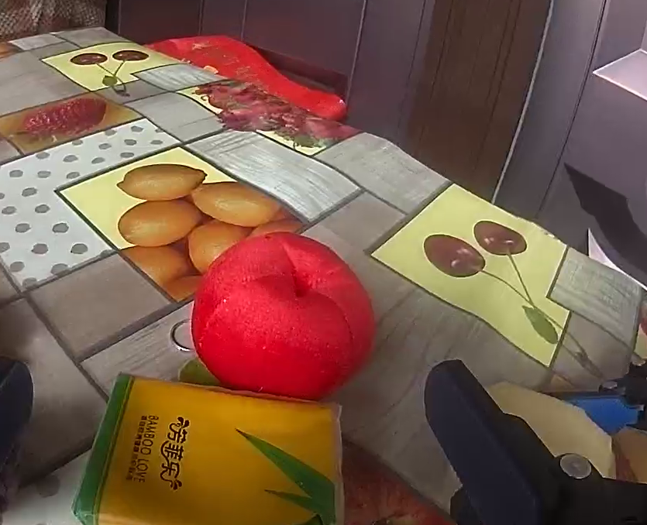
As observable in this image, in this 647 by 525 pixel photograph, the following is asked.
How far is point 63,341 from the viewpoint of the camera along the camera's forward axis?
0.175m

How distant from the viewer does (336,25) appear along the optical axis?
639mm

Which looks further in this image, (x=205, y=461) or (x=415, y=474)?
(x=415, y=474)

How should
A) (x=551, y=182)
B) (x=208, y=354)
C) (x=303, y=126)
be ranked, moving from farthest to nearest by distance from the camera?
(x=551, y=182) > (x=303, y=126) > (x=208, y=354)

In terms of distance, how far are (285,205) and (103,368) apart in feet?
0.494

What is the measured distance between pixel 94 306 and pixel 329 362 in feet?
0.367

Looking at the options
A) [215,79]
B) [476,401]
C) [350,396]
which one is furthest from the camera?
[215,79]

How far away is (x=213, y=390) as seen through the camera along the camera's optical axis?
14.4 cm

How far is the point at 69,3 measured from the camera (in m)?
0.543

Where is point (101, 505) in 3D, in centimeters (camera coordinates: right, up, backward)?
(-5.6, -6.7, -10.6)

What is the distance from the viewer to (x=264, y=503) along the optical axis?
118 mm

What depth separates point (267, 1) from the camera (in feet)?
2.249

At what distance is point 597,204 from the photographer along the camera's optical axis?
52.7cm

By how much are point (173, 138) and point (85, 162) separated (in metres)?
0.069

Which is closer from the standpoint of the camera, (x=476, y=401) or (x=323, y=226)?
(x=476, y=401)

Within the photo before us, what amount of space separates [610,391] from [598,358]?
75 mm

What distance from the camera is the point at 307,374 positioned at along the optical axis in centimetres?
15.4

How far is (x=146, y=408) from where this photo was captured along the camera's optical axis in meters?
0.132

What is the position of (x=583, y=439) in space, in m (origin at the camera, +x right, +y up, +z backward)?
(0.102, -0.067, -0.155)

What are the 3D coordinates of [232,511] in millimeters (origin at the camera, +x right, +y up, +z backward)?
(-21, -68, -115)

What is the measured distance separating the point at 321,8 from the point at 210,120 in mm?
395

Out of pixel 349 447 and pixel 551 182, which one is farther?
pixel 551 182

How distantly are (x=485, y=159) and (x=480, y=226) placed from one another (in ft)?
0.604
